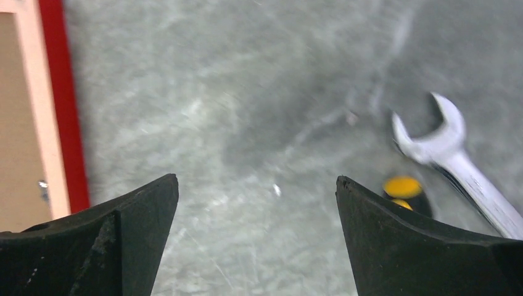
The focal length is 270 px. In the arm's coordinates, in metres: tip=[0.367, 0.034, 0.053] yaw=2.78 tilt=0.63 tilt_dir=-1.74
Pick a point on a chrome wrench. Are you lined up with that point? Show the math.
Chrome wrench: at (436, 150)
Where the gripper would land if lowered vertically: (267, 157)
Offset right in the picture: about 0.111 m
Offset up in the picture: about 0.010 m
Picture right, in the arm's axes = (cos(yaw), sin(yaw)) = (cos(2.78), sin(2.78)) = (-0.935, 0.354)
Picture up, in the arm's axes = (-sin(yaw), cos(yaw)) = (-0.354, -0.935)
Move = offset right * picture right + offset up * picture up = 0.111 * (-0.935, 0.354) + 0.010 * (-0.354, -0.935) = (-0.107, 0.030) m
Goal = tip + move = (0.367, 0.034) + (-0.107, 0.030) = (0.260, 0.064) m
Length of the move = sqrt((-0.107)^2 + 0.030^2) = 0.111 m
Lined up (within 0.02 m)? 0.111 >= 0.02, so no
